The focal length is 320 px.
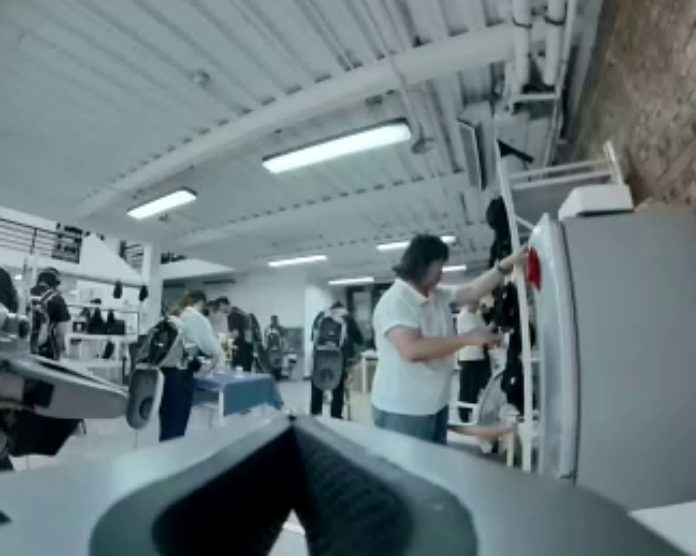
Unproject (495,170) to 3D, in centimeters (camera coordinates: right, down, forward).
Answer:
(148.6, -104.5, 304.2)

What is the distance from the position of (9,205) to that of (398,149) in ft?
17.563

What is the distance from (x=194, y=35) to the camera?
5.319 feet

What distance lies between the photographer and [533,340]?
4.883 ft

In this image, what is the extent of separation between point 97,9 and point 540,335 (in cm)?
297.4

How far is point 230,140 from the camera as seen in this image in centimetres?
250.4

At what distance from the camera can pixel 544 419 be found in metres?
1.186

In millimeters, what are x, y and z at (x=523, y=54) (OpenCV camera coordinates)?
(975, -1165, 1433)

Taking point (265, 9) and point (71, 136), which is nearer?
point (265, 9)

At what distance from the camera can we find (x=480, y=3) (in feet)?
4.961

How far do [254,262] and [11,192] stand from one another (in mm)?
3757

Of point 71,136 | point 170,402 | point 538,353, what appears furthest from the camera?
point 71,136

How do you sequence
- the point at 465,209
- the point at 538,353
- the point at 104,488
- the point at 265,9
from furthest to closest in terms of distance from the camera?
the point at 465,209 > the point at 265,9 > the point at 538,353 > the point at 104,488

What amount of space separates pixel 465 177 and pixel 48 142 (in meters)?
4.631

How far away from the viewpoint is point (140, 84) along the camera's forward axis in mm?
1925

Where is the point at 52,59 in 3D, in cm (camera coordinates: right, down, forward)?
(-208.2, -157.6, 144.5)

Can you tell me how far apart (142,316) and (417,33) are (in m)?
4.547

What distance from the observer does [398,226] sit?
4.764m

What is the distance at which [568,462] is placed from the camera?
88.4 centimetres

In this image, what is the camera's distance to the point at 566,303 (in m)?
0.962

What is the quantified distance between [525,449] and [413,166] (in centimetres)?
295.7

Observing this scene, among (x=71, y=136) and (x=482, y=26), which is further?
(x=71, y=136)

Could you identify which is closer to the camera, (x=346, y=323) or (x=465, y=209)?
(x=346, y=323)
